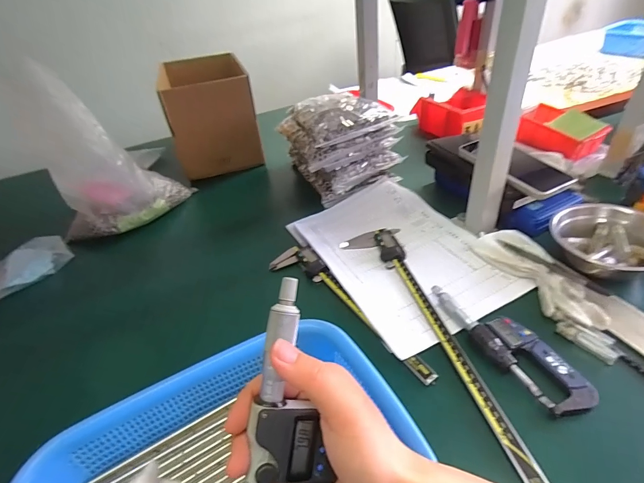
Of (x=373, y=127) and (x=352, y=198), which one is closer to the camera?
(x=373, y=127)

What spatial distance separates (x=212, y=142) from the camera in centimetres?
71.8

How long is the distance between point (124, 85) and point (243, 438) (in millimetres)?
1095

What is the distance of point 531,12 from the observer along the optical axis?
1.151 ft

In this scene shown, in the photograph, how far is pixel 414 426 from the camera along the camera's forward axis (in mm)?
267

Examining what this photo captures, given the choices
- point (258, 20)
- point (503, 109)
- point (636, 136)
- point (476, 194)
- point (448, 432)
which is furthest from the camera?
point (258, 20)

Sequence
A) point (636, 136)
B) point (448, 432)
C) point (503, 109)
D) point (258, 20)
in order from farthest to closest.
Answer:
point (258, 20) > point (636, 136) > point (503, 109) > point (448, 432)

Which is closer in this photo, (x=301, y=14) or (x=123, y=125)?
(x=123, y=125)

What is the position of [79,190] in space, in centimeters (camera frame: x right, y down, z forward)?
(-44.2, -9.3, 64.8)

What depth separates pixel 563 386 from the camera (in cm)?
33.5

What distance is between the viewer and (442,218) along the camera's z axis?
0.558m

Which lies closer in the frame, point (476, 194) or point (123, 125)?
point (476, 194)

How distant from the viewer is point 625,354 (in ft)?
1.174

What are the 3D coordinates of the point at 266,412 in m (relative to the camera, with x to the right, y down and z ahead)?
(-0.031, 0.096, 0.198)

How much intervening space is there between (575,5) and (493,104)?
206.4 cm

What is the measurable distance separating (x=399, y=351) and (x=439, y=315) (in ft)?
0.228

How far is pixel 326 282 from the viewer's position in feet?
1.598

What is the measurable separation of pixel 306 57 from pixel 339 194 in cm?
115.3

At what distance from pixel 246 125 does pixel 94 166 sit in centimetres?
29.3

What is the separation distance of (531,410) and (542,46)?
1.360 metres

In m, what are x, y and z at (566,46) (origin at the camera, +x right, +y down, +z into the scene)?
(0.813, -0.649, 1.183)

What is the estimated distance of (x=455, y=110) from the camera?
0.705 m

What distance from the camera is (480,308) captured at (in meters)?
0.423
